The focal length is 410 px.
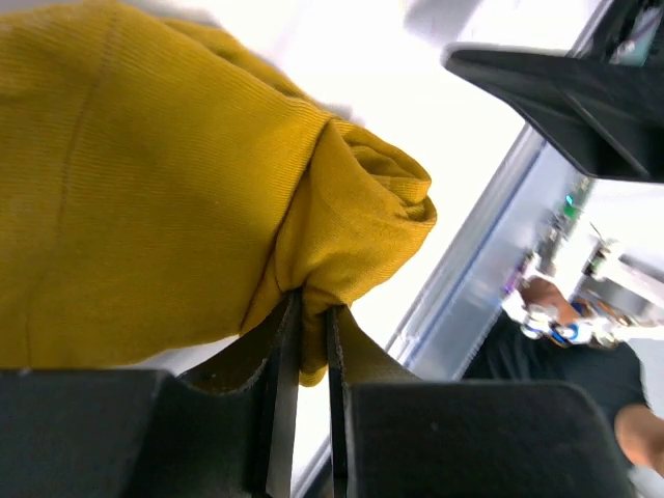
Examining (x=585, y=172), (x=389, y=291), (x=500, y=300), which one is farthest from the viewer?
(x=500, y=300)

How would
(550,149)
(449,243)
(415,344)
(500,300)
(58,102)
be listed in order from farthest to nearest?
(500,300) → (550,149) → (415,344) → (449,243) → (58,102)

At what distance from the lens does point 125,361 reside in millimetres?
106

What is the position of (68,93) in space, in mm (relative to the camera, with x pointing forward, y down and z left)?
(69, -27, 45)

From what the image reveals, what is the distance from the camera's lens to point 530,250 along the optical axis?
0.765m

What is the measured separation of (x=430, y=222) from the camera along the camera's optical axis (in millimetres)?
126

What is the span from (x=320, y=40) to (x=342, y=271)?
67 mm

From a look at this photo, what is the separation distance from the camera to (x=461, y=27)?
0.553 ft

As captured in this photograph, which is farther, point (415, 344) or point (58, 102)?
point (415, 344)

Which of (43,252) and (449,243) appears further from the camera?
(449,243)

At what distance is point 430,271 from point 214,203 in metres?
0.234

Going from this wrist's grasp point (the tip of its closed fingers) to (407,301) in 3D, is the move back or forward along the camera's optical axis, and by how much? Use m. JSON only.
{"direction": "forward", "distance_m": 0.155}

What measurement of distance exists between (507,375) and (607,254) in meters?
0.420

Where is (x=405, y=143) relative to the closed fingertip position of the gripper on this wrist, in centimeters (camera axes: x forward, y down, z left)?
(3.2, -6.6, -3.9)

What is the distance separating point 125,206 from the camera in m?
0.087

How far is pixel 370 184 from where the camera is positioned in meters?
0.115

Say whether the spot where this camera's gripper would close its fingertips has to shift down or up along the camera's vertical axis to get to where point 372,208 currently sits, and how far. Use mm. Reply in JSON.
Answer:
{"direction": "up", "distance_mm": 30}

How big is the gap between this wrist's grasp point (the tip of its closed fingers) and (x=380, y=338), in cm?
16.2

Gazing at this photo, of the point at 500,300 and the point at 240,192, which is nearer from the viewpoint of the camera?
the point at 240,192

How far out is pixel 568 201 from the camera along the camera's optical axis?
2.803ft

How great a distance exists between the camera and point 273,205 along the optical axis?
120 mm

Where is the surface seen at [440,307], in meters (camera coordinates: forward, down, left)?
(0.382, 0.053, -0.104)

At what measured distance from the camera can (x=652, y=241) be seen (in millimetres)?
1162

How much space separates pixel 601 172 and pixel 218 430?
0.546ft

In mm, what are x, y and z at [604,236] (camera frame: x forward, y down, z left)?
(1085, -42, -739)
